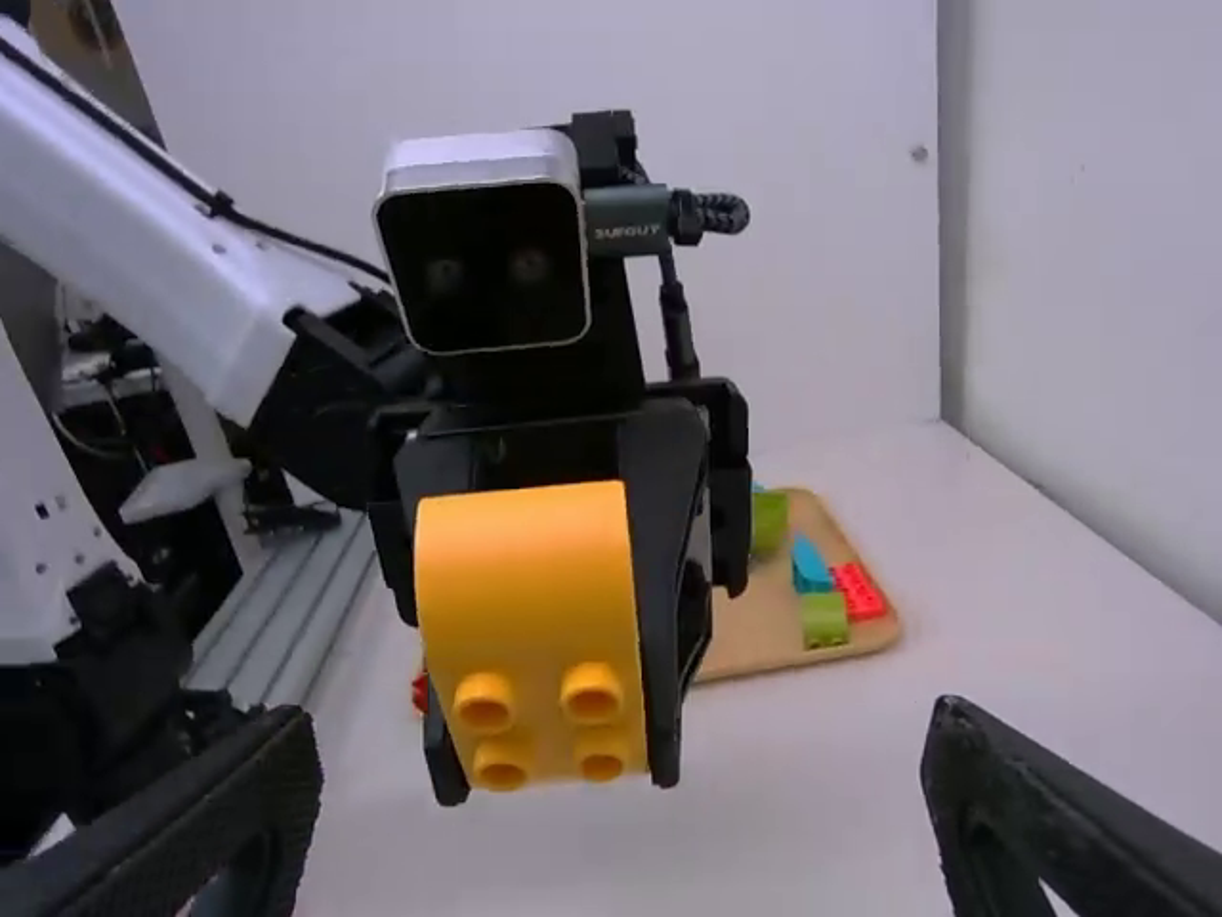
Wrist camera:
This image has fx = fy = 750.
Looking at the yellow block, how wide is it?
Just about 31 millimetres.
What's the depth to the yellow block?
It's roughly 107 millimetres from the lens.
